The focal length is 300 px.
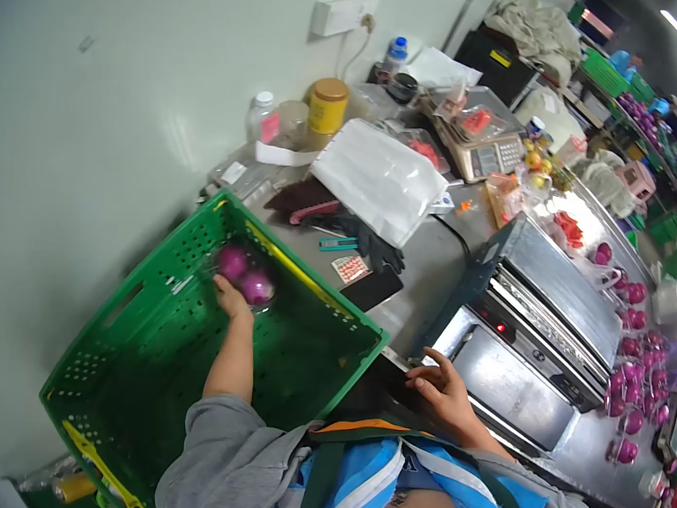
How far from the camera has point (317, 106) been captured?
30.09 inches

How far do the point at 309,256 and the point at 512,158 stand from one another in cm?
79.3

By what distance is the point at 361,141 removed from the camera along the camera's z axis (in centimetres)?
63.9

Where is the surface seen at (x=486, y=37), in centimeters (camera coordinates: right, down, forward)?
(81.7, -127.8, 123.6)

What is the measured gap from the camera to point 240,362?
44.7cm

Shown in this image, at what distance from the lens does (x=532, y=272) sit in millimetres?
563

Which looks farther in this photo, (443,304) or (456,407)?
(443,304)

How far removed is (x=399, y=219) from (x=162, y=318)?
59.7 cm

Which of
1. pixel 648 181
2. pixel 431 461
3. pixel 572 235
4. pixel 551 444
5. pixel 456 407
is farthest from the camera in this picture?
pixel 648 181

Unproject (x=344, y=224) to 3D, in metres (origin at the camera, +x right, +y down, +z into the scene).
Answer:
(0.013, -0.068, 0.695)

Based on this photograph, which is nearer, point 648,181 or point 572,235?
point 572,235

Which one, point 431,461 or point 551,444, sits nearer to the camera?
point 431,461

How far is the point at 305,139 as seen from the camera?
79.2 cm

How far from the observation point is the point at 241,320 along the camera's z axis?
0.521m

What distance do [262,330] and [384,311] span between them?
276 millimetres

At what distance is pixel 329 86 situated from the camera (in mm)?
737

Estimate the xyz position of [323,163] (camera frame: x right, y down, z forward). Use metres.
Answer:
(-0.037, -0.203, 0.649)

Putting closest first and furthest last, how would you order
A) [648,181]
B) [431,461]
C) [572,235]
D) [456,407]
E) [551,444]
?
[431,461] → [456,407] → [551,444] → [572,235] → [648,181]

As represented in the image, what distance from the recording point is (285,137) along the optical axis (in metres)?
0.784

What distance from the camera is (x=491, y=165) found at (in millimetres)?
863

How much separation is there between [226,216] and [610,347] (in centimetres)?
101.0

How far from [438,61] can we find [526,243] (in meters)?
0.965

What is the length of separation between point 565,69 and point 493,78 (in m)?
0.600
